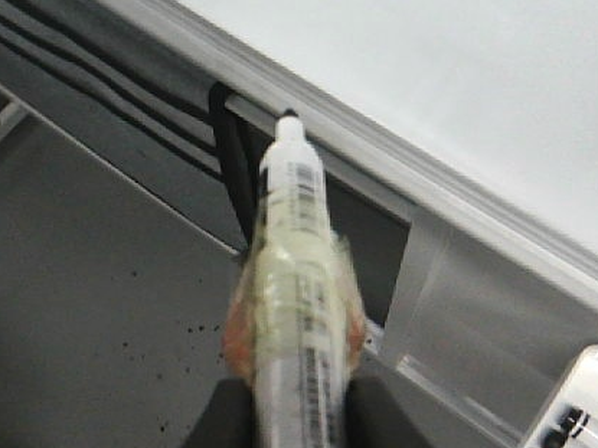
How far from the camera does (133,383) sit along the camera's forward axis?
1072 mm

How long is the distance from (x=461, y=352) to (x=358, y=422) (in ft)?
1.432

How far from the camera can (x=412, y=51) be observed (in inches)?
9.97

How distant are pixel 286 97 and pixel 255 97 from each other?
14mm

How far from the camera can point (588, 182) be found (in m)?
0.239

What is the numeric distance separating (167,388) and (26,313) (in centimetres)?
26.4

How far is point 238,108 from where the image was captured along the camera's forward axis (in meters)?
0.422

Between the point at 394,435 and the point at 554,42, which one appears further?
the point at 554,42

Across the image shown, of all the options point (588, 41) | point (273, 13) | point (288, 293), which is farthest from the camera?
point (273, 13)

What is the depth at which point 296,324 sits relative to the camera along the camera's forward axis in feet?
0.373

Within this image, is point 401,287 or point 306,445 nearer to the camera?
point 306,445

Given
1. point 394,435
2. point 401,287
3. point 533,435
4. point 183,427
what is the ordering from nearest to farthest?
point 394,435 → point 533,435 → point 401,287 → point 183,427

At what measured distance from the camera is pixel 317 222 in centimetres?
13.7

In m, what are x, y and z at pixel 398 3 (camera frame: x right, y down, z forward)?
(0.035, -0.077, 0.248)

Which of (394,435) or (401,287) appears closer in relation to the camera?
(394,435)

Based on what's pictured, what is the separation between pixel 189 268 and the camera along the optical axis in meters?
1.137

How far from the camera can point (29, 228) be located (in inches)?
46.43

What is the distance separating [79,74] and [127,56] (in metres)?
0.091

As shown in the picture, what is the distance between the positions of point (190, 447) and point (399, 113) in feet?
0.651

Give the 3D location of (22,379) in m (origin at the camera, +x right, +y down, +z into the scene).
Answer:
(-0.423, 0.238, 1.084)

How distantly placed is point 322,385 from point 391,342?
1.665 feet

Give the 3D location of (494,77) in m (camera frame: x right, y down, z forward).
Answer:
(0.066, -0.050, 0.241)

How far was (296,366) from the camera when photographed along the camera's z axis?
0.352ft
